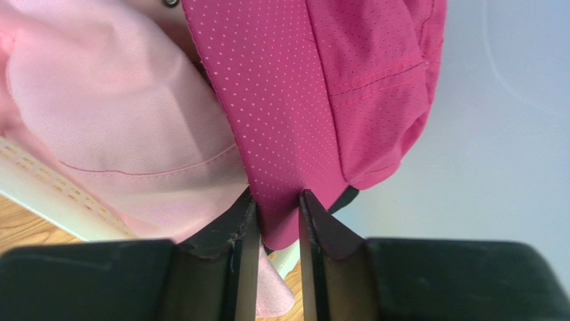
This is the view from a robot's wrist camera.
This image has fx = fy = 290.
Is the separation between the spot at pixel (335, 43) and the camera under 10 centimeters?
no
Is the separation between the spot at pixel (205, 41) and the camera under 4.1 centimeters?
no
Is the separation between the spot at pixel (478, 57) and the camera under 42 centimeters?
yes
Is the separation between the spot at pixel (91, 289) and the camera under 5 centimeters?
yes
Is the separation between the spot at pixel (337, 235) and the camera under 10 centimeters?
yes
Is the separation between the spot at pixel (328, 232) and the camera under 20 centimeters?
yes
